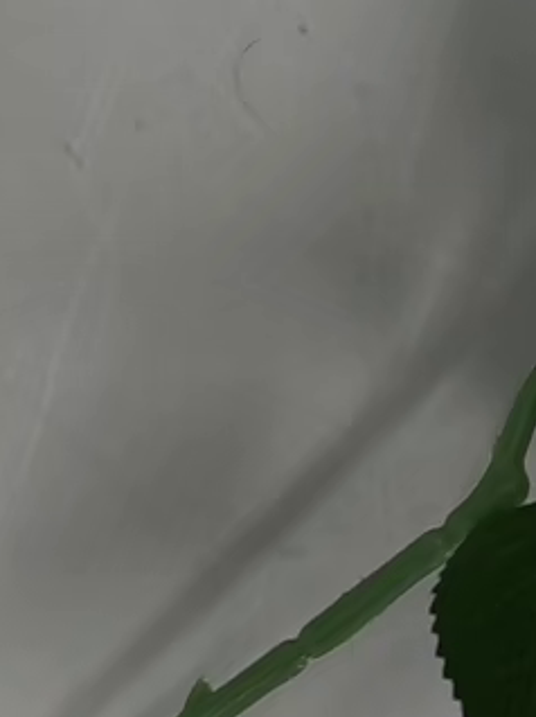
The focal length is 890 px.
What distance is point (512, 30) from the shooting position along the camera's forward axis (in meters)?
0.136

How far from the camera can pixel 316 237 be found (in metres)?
0.139

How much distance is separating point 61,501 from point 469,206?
8.0cm

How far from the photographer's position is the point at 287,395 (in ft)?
0.479

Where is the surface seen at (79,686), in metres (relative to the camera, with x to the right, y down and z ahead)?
(-0.034, 0.060, 0.155)

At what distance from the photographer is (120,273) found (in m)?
0.136

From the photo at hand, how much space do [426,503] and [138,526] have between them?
0.164ft

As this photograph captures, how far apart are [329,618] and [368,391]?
0.143 ft

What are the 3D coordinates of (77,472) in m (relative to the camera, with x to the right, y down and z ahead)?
(-0.031, 0.019, 0.144)

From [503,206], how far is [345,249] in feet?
0.082

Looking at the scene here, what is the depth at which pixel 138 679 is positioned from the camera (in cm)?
15.7

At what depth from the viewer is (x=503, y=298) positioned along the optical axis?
14.7 cm

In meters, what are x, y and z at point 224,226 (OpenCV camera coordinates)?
(-0.007, -0.020, 0.136)

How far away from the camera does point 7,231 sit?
0.430 feet

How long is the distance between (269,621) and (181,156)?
3.23 inches

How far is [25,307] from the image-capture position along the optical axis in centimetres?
13.5

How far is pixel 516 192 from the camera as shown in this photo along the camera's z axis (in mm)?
143
